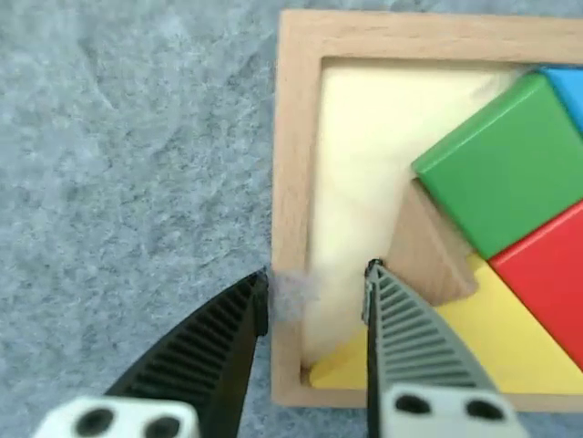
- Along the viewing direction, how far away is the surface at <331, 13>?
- 3.6 inches.
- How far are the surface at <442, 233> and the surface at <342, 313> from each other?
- 1.7 inches.
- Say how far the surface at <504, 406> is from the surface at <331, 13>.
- 3.4 inches.
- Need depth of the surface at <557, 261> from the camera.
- 4.5 inches.
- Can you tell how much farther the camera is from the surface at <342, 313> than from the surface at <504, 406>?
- 2.3 inches.
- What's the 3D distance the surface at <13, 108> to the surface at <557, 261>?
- 6.0 inches.
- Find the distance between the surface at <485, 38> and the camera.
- 3.6 inches.
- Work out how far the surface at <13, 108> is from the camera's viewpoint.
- 4.2 inches.
